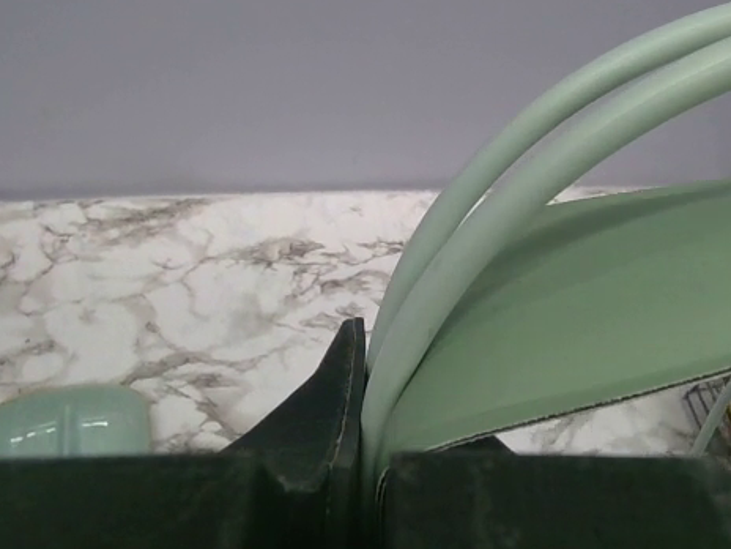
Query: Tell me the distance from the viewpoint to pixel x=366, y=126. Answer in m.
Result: 0.674
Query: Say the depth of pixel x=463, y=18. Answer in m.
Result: 0.560
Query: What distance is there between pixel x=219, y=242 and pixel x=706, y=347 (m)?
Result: 0.661
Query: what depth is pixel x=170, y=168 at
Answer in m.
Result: 0.684
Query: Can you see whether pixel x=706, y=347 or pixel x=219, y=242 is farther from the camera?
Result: pixel x=219, y=242
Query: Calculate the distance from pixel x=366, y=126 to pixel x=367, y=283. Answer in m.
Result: 0.174
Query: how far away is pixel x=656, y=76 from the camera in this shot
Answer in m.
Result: 0.073
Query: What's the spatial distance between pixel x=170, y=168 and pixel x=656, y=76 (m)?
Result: 0.665
